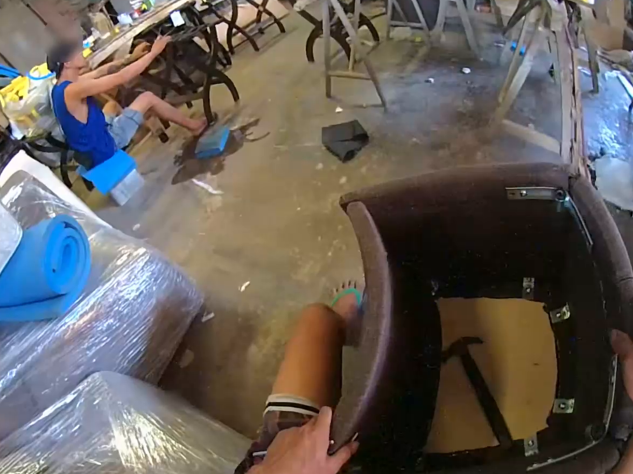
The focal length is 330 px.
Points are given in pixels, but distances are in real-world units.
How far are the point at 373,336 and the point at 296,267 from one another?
831 mm

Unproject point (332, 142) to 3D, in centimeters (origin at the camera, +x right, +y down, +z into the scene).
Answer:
(8.9, -48.1, 164.1)

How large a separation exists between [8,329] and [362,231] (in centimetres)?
101.6

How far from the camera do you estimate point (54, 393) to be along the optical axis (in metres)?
0.64

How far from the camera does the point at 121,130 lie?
1.56 meters

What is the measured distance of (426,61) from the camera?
216.0cm

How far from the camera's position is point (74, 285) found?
0.78 metres

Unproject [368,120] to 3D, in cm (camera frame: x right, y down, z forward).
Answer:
(29.0, -62.5, 168.9)

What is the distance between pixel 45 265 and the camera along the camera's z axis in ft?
2.31

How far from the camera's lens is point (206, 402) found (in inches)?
39.47

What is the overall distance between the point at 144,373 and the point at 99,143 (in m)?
1.28

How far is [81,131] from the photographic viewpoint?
140.5 cm

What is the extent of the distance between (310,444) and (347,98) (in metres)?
1.86

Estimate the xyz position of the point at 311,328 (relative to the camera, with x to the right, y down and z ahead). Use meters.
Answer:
(-0.007, 0.176, 0.626)

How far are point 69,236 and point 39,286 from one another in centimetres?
18.0

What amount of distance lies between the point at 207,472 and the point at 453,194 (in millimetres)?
715

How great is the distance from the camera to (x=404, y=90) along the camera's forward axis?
180.5cm

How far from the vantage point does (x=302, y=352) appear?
581mm
